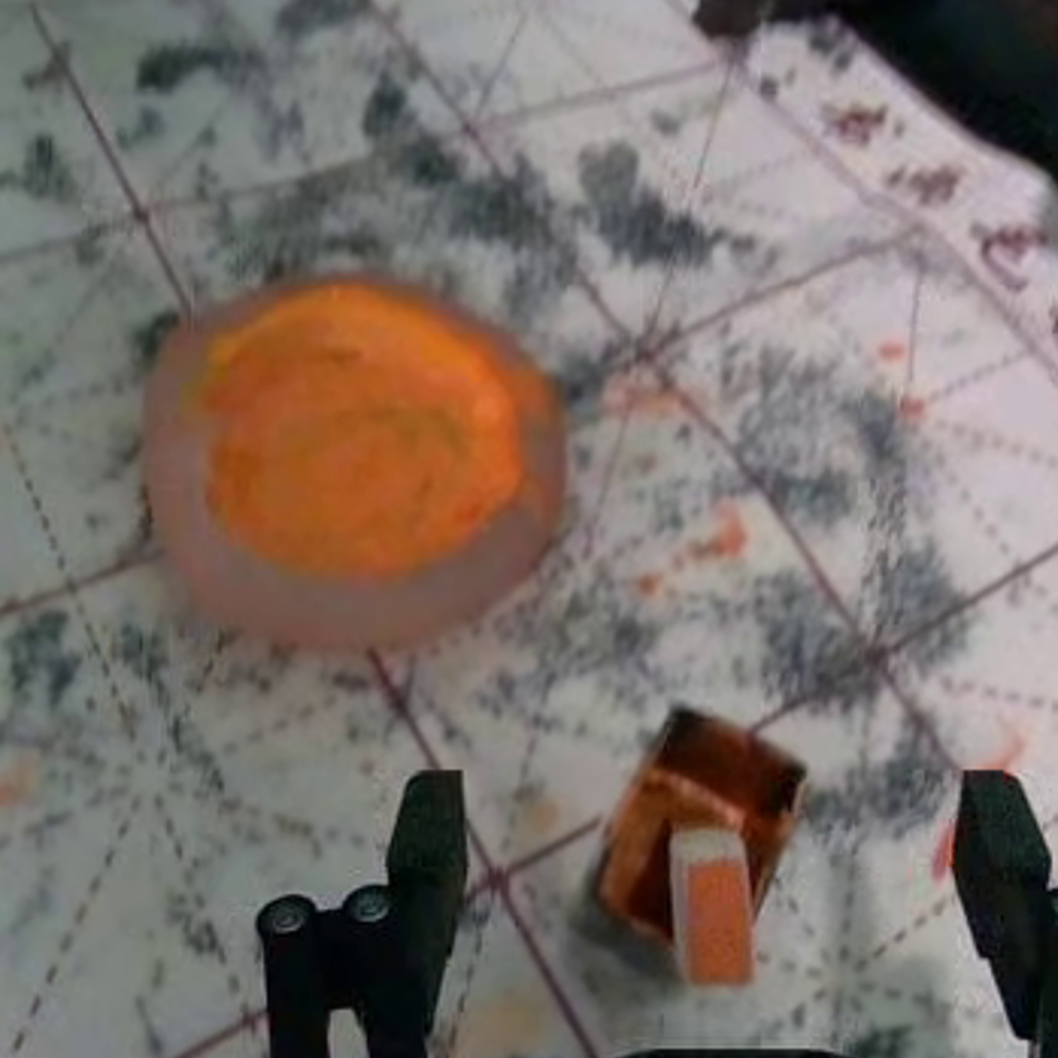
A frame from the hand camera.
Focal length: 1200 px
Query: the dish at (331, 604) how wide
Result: 9.2 centimeters or so.
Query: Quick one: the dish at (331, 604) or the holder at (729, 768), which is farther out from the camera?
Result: Looks like the dish.
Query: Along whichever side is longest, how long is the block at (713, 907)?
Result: close to 2.2 centimeters
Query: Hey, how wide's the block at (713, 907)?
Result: Somewhere near 1.1 centimeters.
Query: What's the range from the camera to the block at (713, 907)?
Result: The block at (713, 907) sits about 16.6 centimeters away.
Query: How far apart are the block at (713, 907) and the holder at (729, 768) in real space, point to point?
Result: 4.3 centimeters or so.
